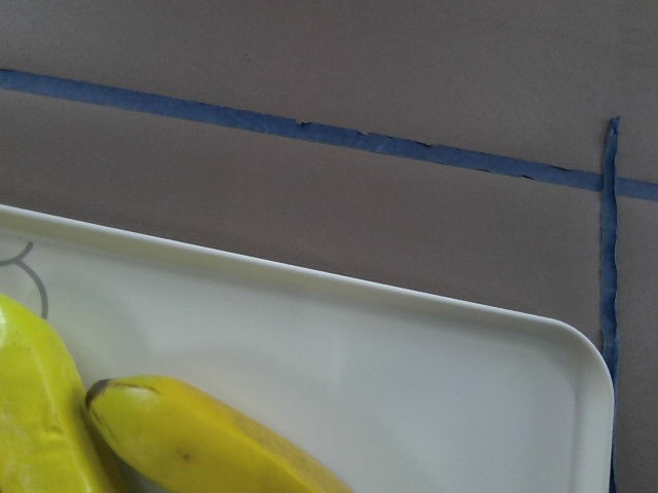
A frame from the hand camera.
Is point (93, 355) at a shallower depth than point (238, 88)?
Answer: Yes
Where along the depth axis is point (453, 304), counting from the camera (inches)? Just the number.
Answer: 8.6
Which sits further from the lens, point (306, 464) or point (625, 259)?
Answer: point (625, 259)
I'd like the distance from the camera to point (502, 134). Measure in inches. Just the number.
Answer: 9.8
